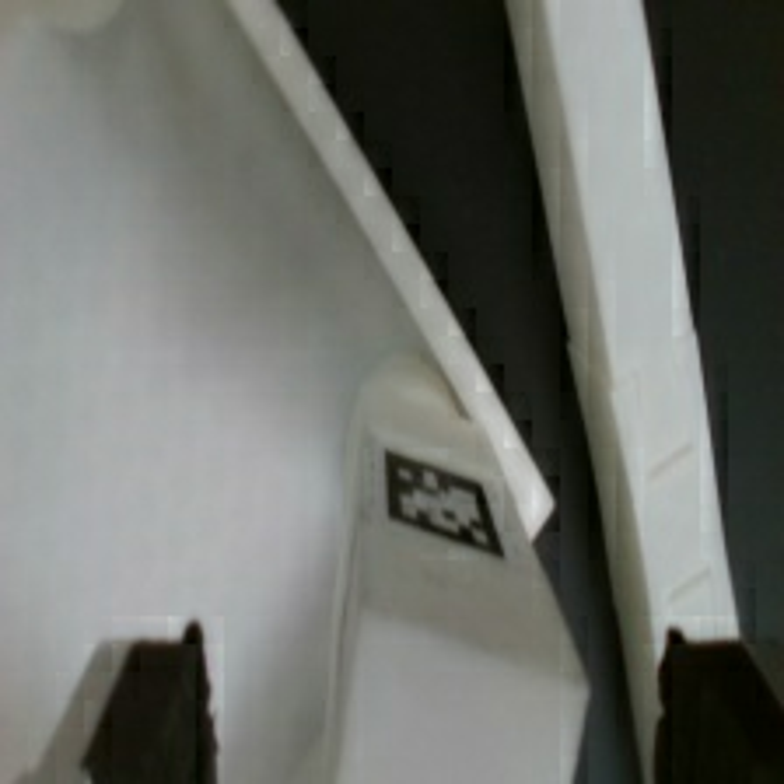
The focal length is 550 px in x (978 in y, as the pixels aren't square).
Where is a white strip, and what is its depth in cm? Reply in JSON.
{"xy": [614, 281], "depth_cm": 12.7}
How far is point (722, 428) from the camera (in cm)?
16.5
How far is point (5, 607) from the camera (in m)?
0.159
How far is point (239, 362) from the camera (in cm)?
15.3
